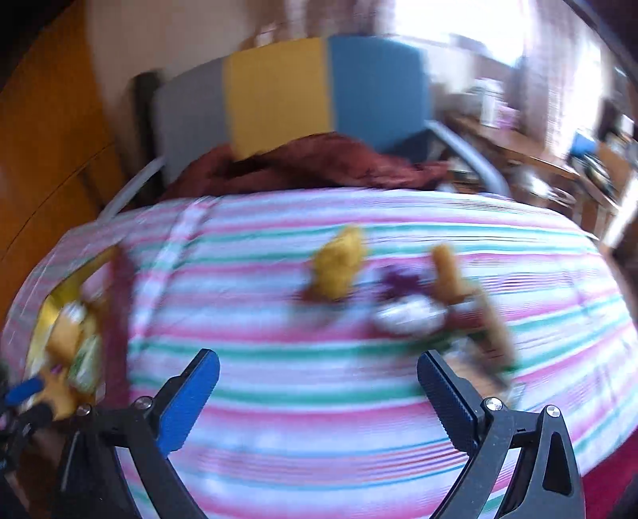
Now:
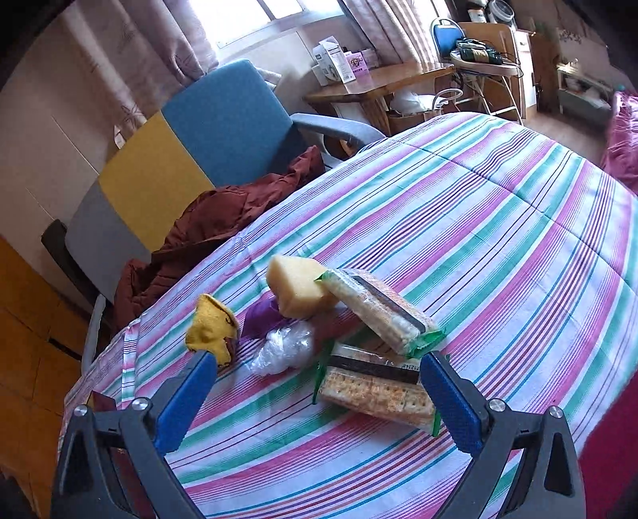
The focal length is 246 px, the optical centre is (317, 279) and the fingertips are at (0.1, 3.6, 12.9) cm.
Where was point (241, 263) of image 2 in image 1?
[372, 217]
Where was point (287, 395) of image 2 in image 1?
[394, 356]
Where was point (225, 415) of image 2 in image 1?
[315, 346]
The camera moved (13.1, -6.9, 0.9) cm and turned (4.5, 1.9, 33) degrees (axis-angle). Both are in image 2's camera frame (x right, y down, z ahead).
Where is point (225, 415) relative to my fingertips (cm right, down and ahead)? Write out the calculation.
Same point in image 1: (315, 346)
Lens distortion: too large to triangulate
Estimated depth: about 22.3 cm
Right of the camera: about -9.9 cm
Down from the camera: about 14.6 cm
From the fingertips = (right, down, depth) - fingertips = (-9.9, 14.6, 22.3) - (0.1, 3.6, 12.9) = (-10.0, 11.0, 9.4) cm
Is that point where the fingertips would close? no
